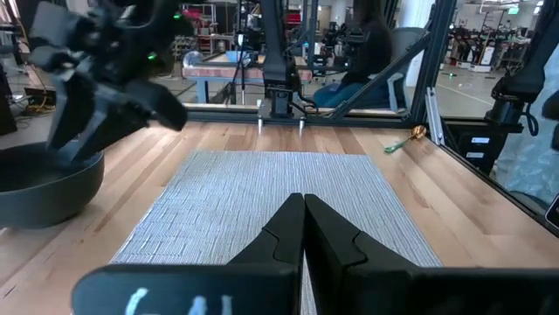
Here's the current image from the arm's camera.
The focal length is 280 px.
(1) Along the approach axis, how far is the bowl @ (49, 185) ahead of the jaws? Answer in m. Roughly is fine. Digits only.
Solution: 0.18
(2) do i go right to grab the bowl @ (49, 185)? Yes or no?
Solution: no
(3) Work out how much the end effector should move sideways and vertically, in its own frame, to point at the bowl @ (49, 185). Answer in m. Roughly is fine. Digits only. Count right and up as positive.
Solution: (-0.27, -0.08)
